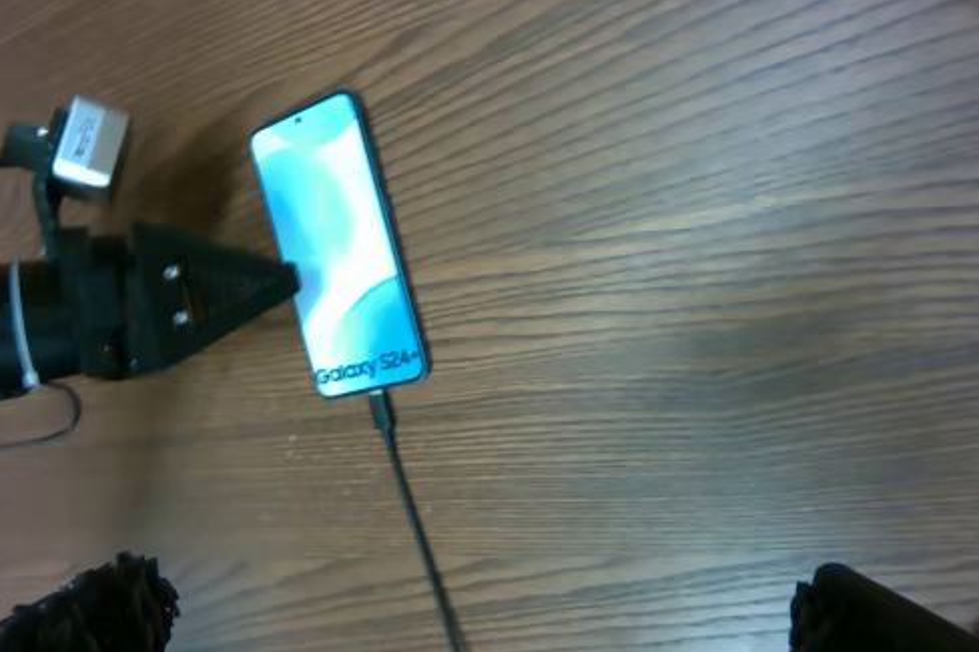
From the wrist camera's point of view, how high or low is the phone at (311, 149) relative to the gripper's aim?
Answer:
1.1 in up.
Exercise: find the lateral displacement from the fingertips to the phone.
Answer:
3.9 in to the left.
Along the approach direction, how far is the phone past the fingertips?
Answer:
Around 11.5 in.
